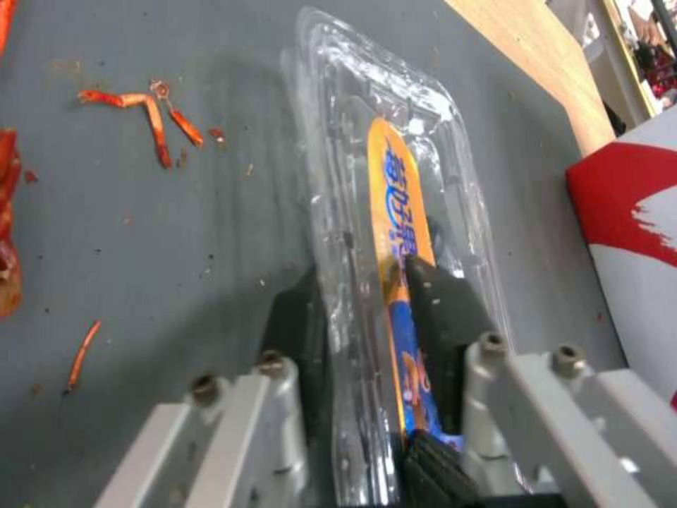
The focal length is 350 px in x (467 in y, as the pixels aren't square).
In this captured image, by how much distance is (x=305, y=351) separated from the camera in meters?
0.088

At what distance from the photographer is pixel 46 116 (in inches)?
4.29

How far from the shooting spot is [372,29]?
23.8 centimetres

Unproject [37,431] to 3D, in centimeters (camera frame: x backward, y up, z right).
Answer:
(-8.8, -3.4, -7.7)

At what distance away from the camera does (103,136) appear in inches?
4.63

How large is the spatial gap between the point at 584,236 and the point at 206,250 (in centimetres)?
38.9

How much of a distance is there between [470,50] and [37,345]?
1.178 ft

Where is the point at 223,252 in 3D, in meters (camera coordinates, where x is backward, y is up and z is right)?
(-0.130, 0.001, -0.043)

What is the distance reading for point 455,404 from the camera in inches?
3.64

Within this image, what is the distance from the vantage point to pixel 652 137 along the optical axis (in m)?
0.322

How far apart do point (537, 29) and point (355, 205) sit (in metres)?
0.544

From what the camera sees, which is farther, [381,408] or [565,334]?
[565,334]

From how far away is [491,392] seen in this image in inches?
3.26

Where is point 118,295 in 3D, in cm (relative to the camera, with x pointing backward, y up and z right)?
(-10.7, -0.9, -6.8)

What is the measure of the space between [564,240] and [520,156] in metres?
0.075

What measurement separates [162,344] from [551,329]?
0.270m

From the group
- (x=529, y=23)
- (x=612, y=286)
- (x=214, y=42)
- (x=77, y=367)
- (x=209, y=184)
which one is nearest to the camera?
(x=77, y=367)

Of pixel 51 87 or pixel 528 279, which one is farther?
pixel 528 279

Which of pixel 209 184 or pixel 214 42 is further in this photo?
pixel 214 42

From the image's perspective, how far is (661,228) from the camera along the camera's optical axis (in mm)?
300

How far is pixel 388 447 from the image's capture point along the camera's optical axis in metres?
0.112

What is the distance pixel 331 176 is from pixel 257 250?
37 mm

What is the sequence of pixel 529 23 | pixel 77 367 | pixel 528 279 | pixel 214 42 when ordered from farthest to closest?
pixel 529 23 → pixel 528 279 → pixel 214 42 → pixel 77 367
